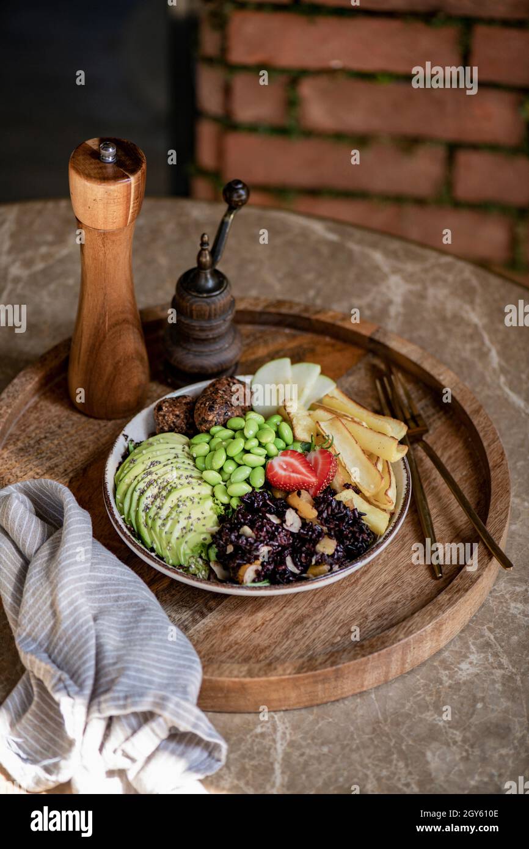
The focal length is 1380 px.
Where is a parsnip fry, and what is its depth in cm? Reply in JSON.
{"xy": [365, 435], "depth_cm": 91.3}
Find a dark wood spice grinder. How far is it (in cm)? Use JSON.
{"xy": [206, 309], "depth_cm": 95.4}
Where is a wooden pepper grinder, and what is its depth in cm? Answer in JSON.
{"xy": [106, 281], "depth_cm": 92.1}
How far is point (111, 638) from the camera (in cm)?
80.9
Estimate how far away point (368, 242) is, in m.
1.212
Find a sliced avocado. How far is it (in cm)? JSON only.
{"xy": [167, 499], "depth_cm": 86.6}
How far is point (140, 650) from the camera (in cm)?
80.1
